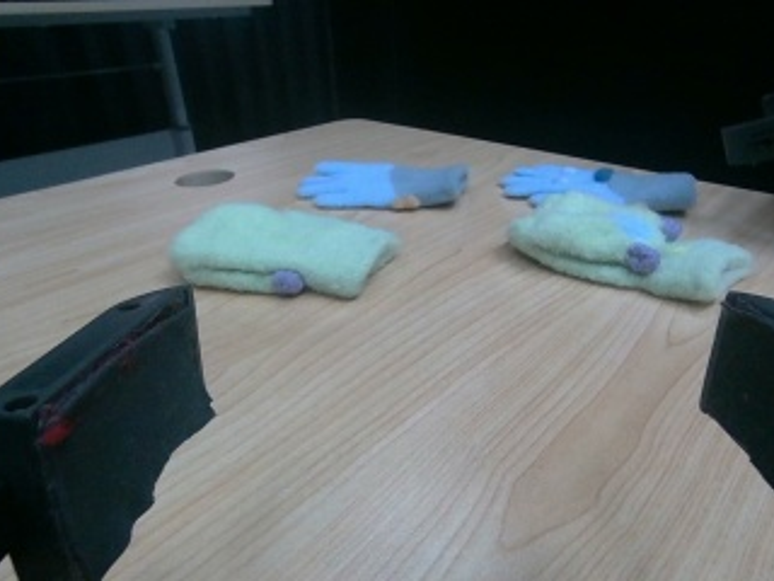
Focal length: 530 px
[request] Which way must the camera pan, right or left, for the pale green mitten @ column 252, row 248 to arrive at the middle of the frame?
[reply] left
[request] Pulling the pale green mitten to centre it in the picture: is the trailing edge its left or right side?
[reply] left
